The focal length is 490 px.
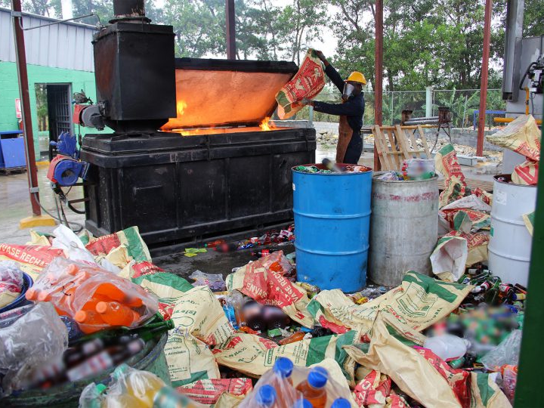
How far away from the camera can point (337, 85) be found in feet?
22.3

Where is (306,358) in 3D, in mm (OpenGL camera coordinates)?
(216, -970, -3085)

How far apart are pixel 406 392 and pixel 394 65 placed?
70.6 feet

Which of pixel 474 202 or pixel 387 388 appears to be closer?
pixel 387 388

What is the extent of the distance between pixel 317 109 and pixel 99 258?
3.27 meters

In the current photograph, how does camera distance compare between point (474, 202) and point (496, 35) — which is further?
point (496, 35)

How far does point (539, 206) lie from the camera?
4.05 ft

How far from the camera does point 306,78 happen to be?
20.4ft

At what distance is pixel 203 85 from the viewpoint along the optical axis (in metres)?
6.27

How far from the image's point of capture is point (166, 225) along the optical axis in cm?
571

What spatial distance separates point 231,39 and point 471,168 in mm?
6486

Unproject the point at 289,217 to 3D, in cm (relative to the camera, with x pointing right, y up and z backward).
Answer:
(23, -18, -674)

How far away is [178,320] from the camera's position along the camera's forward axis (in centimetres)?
313

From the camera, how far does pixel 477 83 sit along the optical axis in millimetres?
24157

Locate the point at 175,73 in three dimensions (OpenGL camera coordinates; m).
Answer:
(-1.14, 1.55, -5.83)

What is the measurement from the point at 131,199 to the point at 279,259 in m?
1.80

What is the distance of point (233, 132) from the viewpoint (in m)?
6.42

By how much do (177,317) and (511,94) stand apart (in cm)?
883

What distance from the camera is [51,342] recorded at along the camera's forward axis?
5.69 feet

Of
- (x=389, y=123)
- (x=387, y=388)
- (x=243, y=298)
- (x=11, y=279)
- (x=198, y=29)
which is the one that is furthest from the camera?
(x=198, y=29)

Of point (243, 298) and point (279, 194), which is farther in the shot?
point (279, 194)

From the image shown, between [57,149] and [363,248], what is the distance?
12.8ft

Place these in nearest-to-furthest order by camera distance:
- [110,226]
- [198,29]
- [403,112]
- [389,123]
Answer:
[110,226]
[403,112]
[389,123]
[198,29]
